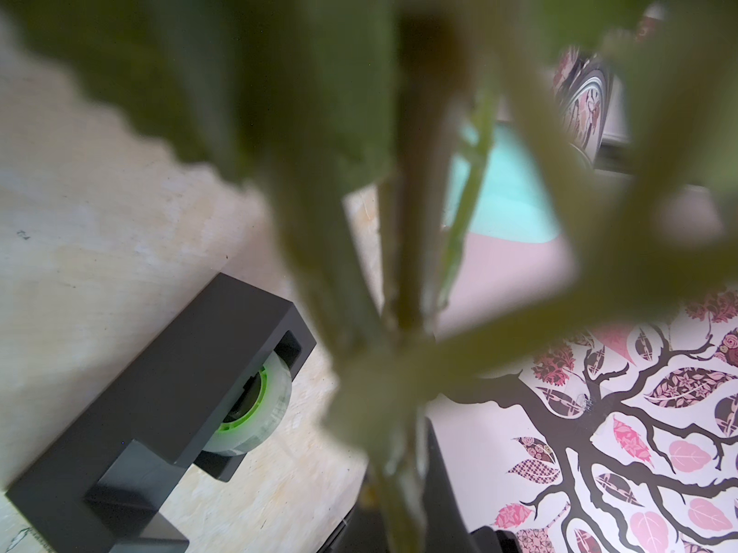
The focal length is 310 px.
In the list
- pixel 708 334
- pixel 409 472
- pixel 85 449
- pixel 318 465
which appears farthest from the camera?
pixel 708 334

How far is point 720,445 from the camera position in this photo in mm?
469

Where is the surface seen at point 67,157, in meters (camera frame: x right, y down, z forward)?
(-0.109, -0.041, 0.123)

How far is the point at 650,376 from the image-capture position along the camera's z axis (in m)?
0.52

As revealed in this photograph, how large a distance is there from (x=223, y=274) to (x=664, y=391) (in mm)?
720

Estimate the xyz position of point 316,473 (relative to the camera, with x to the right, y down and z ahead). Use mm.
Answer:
(-62, 226, 397)

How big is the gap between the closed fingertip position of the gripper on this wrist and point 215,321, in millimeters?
123

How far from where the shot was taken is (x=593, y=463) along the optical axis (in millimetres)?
541

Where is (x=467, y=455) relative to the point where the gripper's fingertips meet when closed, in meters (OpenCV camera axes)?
(0.197, 0.300, 0.537)

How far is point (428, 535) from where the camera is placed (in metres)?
0.06

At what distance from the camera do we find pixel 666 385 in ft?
1.67

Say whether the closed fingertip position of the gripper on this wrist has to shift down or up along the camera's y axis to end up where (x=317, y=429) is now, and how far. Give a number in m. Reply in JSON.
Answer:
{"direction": "down", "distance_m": 0.115}

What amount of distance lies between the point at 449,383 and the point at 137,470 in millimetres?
144

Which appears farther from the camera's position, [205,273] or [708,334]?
[708,334]

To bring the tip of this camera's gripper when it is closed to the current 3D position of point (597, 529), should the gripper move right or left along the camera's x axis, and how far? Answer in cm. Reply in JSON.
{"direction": "right", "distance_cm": 40.0}

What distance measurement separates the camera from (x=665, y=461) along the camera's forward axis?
497 millimetres

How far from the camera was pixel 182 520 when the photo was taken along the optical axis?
0.23m

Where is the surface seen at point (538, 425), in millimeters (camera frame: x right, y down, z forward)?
(334, 274, 586)

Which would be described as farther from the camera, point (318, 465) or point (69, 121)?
point (318, 465)

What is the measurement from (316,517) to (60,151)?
47.0 cm

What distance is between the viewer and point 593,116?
0.654 feet

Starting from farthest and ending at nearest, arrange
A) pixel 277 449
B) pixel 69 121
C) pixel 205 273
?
pixel 277 449, pixel 205 273, pixel 69 121

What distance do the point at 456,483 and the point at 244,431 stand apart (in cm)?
63.5

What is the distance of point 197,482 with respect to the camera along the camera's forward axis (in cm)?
22.7

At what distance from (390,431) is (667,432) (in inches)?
27.71

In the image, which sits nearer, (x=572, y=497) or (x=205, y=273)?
(x=205, y=273)

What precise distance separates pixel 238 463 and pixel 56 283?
107 mm
